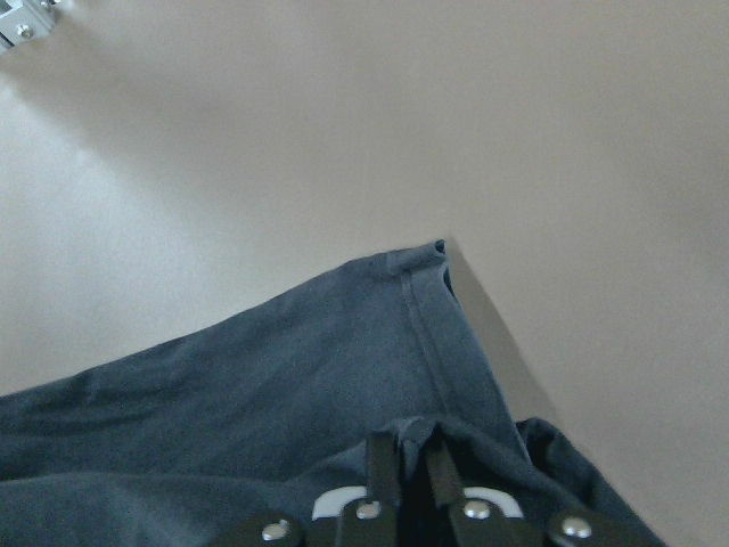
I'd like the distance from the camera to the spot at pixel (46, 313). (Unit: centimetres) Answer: 27.6 cm
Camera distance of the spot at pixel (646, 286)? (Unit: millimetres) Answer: 207 mm
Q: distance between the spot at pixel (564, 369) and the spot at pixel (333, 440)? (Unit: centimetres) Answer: 9.3 cm
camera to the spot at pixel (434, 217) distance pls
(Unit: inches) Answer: 9.6 in
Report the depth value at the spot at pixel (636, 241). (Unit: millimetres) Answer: 215 mm
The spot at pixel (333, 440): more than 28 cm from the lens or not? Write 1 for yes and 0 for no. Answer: 0
